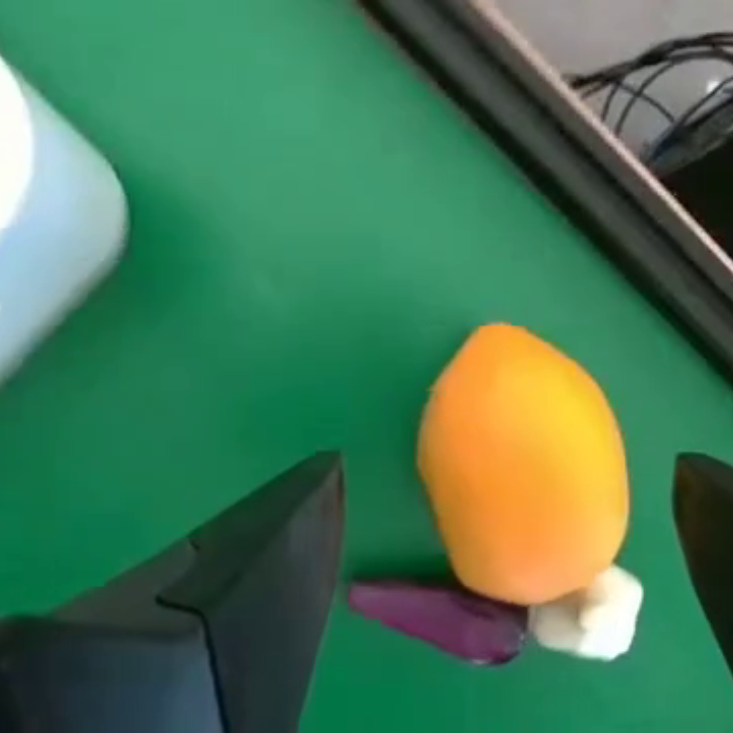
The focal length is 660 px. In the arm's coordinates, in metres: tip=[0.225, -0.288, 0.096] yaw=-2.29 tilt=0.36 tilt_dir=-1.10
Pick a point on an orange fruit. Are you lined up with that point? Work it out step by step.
Orange fruit: pixel (522, 485)
Spot straight below the gripper: (464, 440)
Gap right in the picture ≈ 0.013 m
Gap up in the picture ≈ -0.011 m
Picture right, in the arm's axes = (cos(yaw), sin(yaw)) = (cos(-2.29), sin(-2.29)) = (-0.659, -0.752)
Picture up, in the arm's axes = (-sin(yaw), cos(yaw)) = (0.752, -0.659)
Move = gap right × picture right + gap up × picture up = 0.013 × (-0.659, -0.752) + (-0.011) × (0.752, -0.659) = (-0.017, -0.003) m
Target = tip + move = (0.225, -0.288) + (-0.017, -0.003) = (0.208, -0.291) m
Length of the move = √((-0.017)² + (-0.003)²) = 0.017 m
Lined up (within 0.02 m)? 0.017 < 0.02, so yes
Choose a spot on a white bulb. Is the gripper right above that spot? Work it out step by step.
White bulb: pixel (587, 615)
Spot straight below the gripper: (464, 440)
Gap right in the picture ≈ 0.036 m
Gap up in the picture ≈ -0.051 m
Picture right, in the arm's axes = (cos(yaw), sin(yaw)) = (cos(-2.29), sin(-2.29)) = (-0.659, -0.752)
Picture up, in the arm's axes = (-sin(yaw), cos(yaw)) = (0.752, -0.659)
Move = gap right × picture right + gap up × picture up = 0.036 × (-0.659, -0.752) + (-0.051) × (0.752, -0.659) = (-0.062, 0.007) m
Target = tip + move = (0.225, -0.288) + (-0.062, 0.007) = (0.163, -0.281) m
Length of the move = √((-0.062)² + 0.007²) = 0.062 m
Lined up (within 0.02 m)? 0.062 ≥ 0.02, so no
